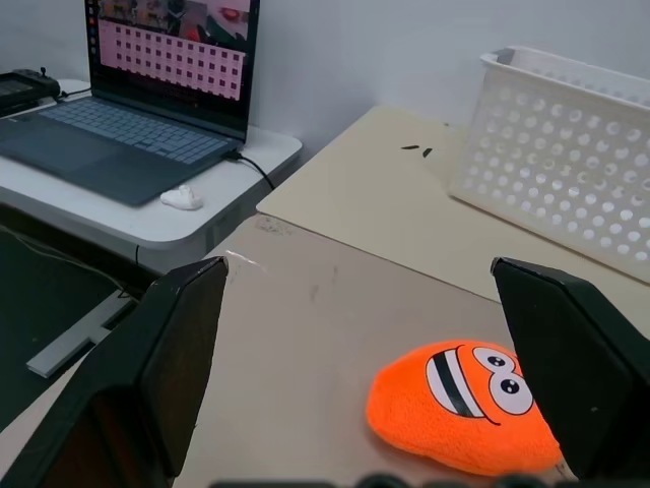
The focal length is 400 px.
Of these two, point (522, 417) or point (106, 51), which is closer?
point (522, 417)

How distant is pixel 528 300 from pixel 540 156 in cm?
32.1

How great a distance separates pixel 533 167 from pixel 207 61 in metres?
0.510

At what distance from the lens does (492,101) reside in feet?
1.170

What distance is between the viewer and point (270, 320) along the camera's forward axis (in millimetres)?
257

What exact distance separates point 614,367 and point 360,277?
247 mm

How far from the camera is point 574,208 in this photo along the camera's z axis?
0.358 meters

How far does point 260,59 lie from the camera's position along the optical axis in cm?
66.1

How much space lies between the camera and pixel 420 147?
0.524 meters

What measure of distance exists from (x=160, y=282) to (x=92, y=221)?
0.452 metres

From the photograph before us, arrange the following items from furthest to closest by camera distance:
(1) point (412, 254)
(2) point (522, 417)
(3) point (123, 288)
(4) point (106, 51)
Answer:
1. (3) point (123, 288)
2. (4) point (106, 51)
3. (1) point (412, 254)
4. (2) point (522, 417)

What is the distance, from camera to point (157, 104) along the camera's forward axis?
681 millimetres

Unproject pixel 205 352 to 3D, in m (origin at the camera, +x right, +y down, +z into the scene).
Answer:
(-0.026, 0.023, 0.085)

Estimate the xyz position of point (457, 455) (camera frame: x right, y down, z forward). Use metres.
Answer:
(0.060, 0.096, 0.179)

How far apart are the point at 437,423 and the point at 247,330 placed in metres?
0.123

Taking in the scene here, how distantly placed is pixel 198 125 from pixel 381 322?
1.742ft

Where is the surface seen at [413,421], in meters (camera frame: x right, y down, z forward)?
(0.041, 0.081, 0.184)

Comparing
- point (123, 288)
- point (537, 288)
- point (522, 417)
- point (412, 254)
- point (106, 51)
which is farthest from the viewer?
point (123, 288)

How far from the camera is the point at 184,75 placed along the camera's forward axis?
64.6 cm

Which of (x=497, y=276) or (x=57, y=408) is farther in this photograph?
(x=497, y=276)

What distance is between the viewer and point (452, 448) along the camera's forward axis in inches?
7.03

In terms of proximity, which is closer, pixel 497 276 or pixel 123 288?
pixel 497 276

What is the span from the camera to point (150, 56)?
656 mm
